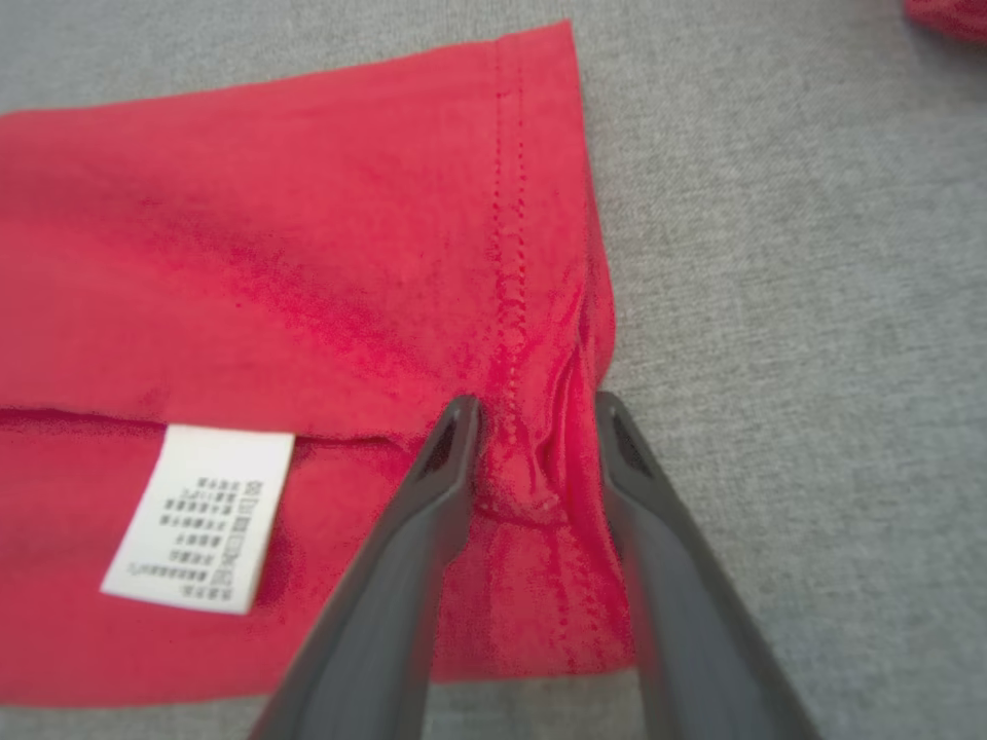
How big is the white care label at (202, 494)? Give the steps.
Real size ≈ 3.4 cm
Opposite edges: (173, 606), (220, 429)
Size in the image = √((220 - 173)² + (606 - 429)²) = 183 px
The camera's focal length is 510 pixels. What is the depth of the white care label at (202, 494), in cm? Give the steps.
Depth = focal length · real size / size in the image = 510 · 3.4 / 183 = 9.5 cm
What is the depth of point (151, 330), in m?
0.115
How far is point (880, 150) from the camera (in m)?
0.107
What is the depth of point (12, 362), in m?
0.115
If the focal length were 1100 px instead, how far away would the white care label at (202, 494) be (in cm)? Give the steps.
Depth = focal length · real size / size in the image = 1100 · 3.4 / 183 = 20.4 cm
